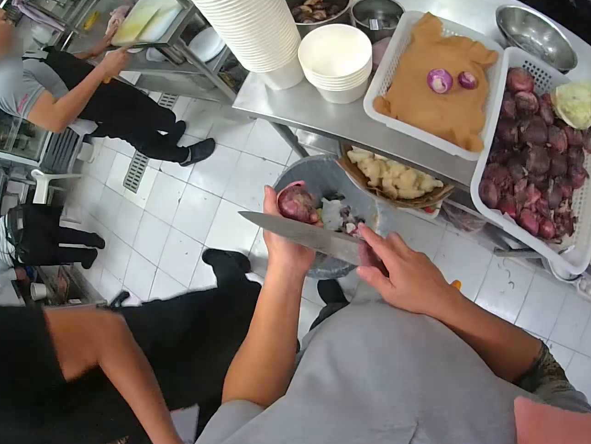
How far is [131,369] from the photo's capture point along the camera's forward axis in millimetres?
361

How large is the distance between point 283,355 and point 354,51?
0.55 m

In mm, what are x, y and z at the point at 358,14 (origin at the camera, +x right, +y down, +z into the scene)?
(149, -498, 531)

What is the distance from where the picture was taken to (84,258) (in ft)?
6.84

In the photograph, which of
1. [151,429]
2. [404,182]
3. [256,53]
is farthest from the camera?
[404,182]

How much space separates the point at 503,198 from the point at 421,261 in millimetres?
230

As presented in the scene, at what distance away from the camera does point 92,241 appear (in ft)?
6.82

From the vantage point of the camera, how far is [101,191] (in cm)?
209.7

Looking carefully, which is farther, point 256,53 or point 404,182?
point 404,182

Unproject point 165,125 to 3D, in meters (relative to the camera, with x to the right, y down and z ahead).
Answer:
(-0.872, -0.655, 1.683)

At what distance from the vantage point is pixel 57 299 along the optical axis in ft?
5.33

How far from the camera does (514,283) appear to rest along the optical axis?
1226 millimetres

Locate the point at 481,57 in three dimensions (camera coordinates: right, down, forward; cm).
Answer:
(40.9, -36.7, 44.4)

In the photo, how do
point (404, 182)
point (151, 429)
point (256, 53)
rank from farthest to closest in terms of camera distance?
point (404, 182) → point (256, 53) → point (151, 429)

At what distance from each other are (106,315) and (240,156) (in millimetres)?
1404

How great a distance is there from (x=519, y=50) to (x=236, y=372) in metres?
0.82

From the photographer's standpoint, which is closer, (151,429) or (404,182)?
(151,429)

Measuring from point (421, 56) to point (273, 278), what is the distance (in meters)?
0.56

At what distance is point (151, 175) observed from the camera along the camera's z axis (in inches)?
75.68

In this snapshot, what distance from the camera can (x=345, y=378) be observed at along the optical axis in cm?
27.0

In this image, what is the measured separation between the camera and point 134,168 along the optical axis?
78.55 inches

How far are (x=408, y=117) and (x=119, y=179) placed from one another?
7.471 ft
